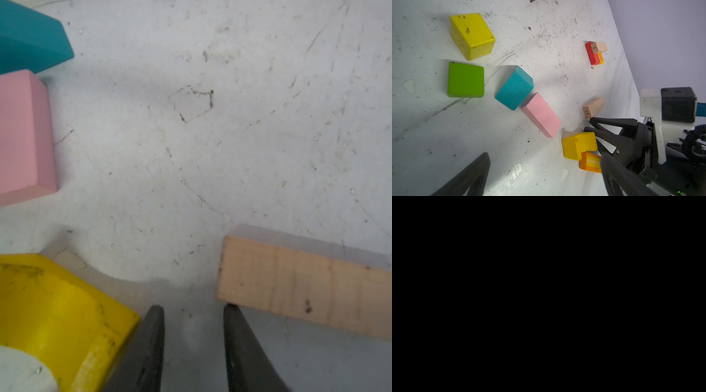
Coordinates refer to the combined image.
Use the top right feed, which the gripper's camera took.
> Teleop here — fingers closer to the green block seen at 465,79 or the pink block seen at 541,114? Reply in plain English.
That would be the pink block.
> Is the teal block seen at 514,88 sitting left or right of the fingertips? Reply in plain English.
Easy: left.
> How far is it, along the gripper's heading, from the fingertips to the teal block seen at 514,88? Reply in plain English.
6.5cm forward.
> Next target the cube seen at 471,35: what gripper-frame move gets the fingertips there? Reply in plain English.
7.1cm left, 8.9cm up and 6.0cm forward, gripper frame.
